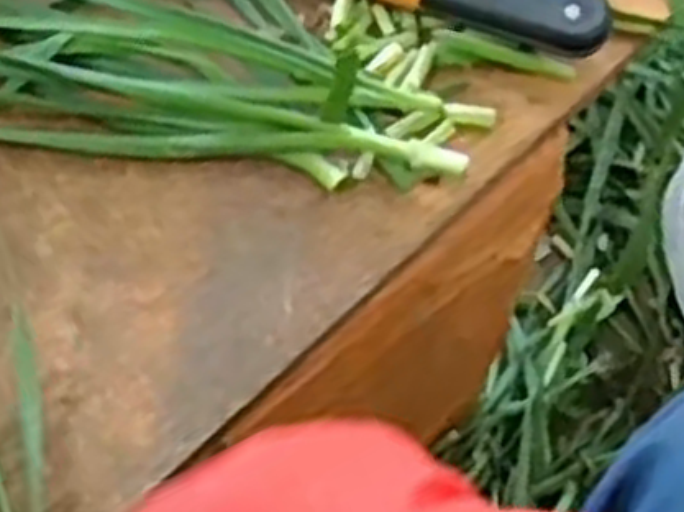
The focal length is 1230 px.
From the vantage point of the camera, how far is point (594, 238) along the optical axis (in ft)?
2.849

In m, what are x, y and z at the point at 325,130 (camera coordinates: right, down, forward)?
(-0.007, -0.050, 0.491)

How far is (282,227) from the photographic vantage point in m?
0.485

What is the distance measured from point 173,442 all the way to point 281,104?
14.4cm

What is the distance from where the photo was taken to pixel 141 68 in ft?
1.656

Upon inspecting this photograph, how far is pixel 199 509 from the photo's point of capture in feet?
1.012

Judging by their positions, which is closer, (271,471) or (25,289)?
(271,471)

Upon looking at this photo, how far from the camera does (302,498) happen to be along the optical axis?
0.299 meters

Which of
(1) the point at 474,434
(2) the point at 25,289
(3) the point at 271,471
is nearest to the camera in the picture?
(3) the point at 271,471

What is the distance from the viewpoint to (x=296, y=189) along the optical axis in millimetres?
493

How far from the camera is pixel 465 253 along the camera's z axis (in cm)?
51.5

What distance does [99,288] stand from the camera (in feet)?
1.538

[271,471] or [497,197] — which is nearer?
[271,471]

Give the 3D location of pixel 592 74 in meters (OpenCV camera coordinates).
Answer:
(0.106, -0.077, 0.522)

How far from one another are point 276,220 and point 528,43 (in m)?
0.130

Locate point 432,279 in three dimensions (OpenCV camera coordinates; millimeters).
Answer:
(37, 10, 507)

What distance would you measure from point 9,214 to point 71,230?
2.7 cm

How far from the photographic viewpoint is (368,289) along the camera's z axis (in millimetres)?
475

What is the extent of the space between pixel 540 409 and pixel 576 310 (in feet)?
0.250

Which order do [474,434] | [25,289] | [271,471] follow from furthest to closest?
[474,434] > [25,289] > [271,471]

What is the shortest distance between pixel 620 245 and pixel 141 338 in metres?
0.488

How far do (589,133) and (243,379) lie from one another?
502 mm
